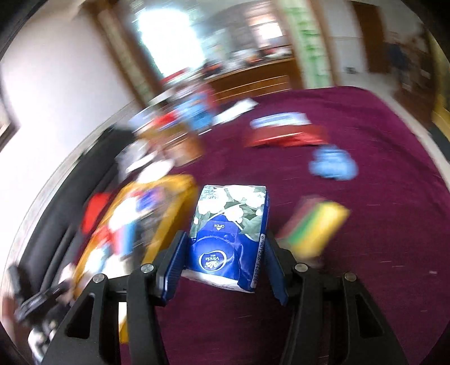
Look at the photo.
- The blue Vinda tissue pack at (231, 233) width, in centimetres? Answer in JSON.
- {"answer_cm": 5.1}
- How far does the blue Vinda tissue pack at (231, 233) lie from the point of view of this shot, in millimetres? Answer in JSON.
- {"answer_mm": 107}
